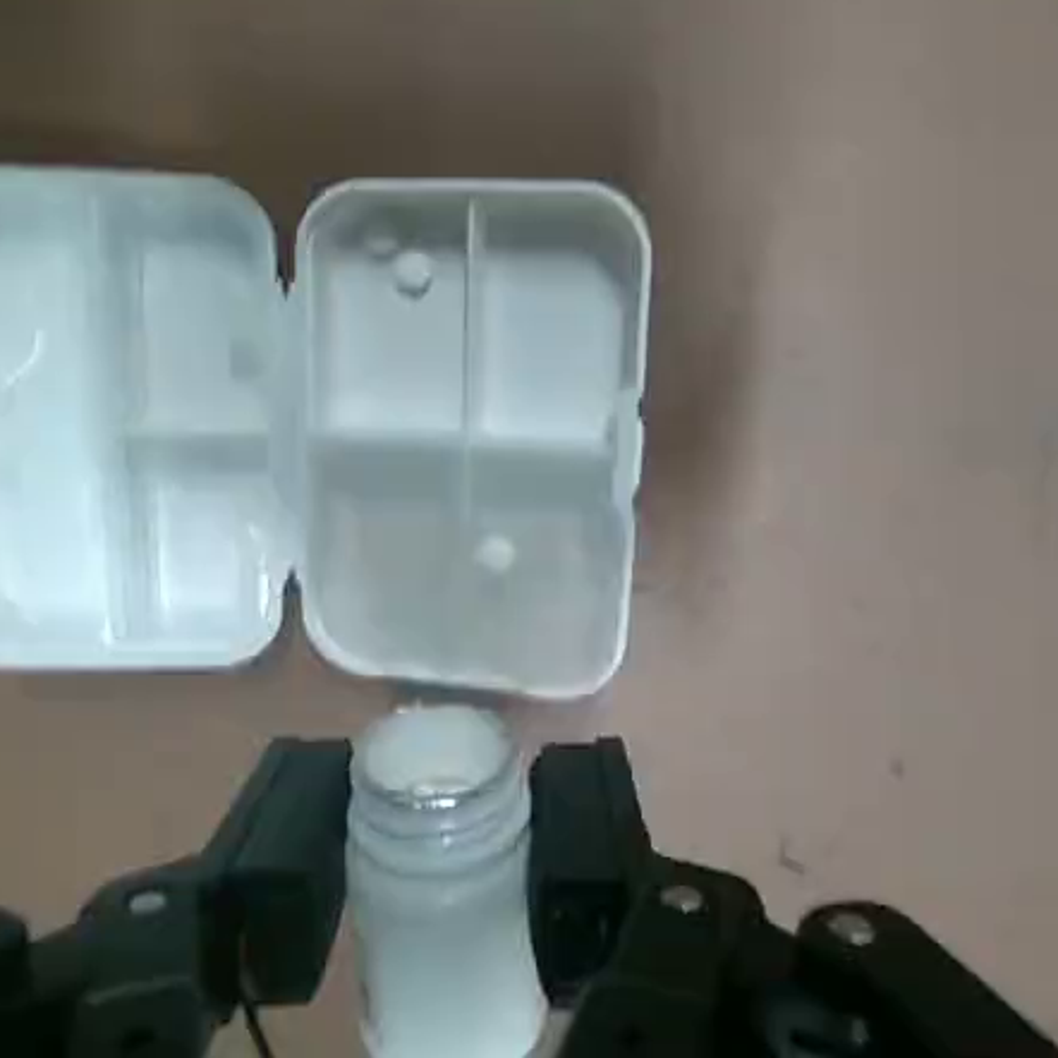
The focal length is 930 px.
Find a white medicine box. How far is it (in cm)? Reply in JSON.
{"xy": [159, 436], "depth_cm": 20.5}
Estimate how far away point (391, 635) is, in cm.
21.2
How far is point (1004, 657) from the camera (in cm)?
22.4
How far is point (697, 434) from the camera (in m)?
0.215
